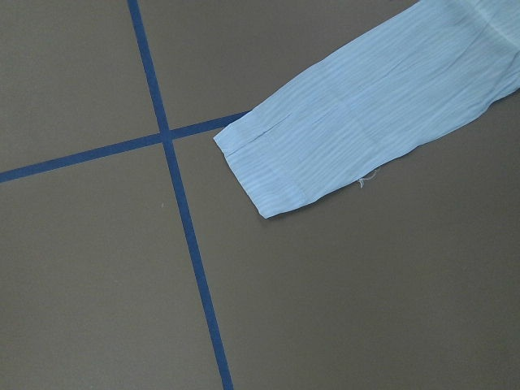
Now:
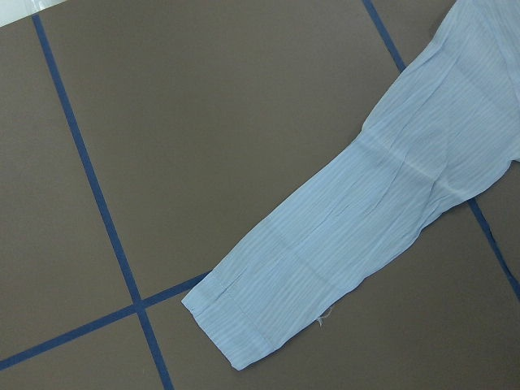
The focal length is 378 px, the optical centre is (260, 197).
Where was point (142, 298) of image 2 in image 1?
[170, 128]
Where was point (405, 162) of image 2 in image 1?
[490, 25]
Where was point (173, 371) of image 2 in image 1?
[195, 209]
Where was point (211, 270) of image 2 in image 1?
[251, 110]
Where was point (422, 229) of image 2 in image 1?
[493, 103]
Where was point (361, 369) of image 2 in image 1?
[395, 238]
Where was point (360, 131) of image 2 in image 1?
out of view
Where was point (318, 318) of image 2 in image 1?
[359, 179]
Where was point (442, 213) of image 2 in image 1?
[518, 88]
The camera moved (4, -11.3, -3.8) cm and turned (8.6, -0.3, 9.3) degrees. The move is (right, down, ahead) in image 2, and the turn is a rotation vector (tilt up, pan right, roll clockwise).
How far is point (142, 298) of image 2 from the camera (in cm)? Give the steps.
Match in image 1: (170, 128)
Lens distortion: small
Corrected for the turn = (170, 128) rotated by (-8.6, 0.3, -9.3) degrees = (168, 200)
Shift in y = 200 - 298 = -98 px
Pixels from centre = 200 - 197 = 3 px
Depth = (focal length * move down - pixels from centre * move ahead) / shift = (378 * (-11.3) - 3 * (-3.8)) / (-98) = (-4271.4 - (-11.4)) / (-98) = -4260 / (-98) = 43.5 cm
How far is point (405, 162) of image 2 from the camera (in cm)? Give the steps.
Match in image 1: (490, 25)
Lens distortion: small
Corrected for the turn = (490, 25) rotated by (-8.6, 0.3, -9.3) degrees = (454, 57)
Shift in y = 57 - 162 = -105 px
Pixels from centre = 57 - 197 = -140 px
Depth = (focal length * move down - pixels from centre * move ahead) / shift = (378 * (-11.3) - (-140) * (-3.8)) / (-105) = (-4271.4 - 532) / (-105) = -4803.4 / (-105) = 45.7 cm
